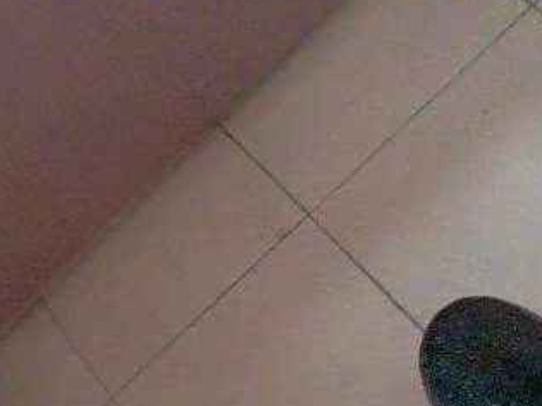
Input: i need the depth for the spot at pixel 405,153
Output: Approx. 728 mm.
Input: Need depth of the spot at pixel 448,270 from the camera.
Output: Approx. 695 mm.
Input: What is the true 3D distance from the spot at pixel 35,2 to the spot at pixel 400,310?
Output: Approx. 439 mm.
